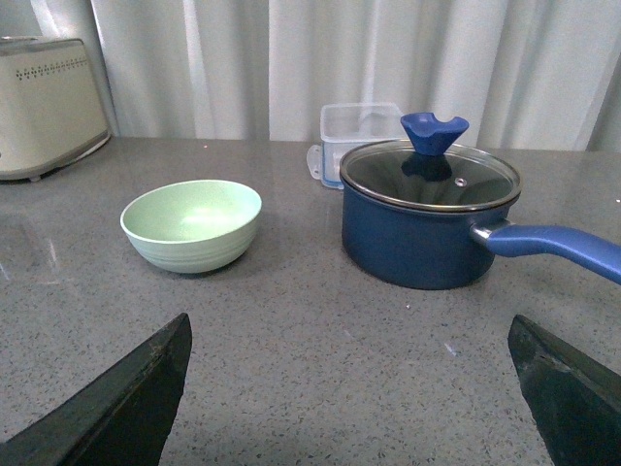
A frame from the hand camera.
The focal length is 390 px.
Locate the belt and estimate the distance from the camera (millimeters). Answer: no belt in this image
To pick up the green bowl, how wide is it across? A rough figure will do. Answer: approx. 124 mm
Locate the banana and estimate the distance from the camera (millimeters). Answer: not in the image
Give the pixel coordinates of a dark blue pot. Answer: (429, 215)
